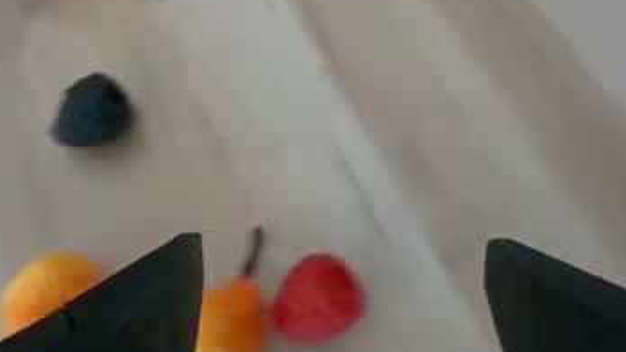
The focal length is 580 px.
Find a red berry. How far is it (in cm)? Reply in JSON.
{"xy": [317, 304], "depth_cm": 15.6}
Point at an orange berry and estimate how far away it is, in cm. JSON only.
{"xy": [63, 272], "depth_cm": 16.2}
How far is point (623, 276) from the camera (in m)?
0.17
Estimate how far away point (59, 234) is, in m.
0.19
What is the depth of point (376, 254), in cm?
17.6
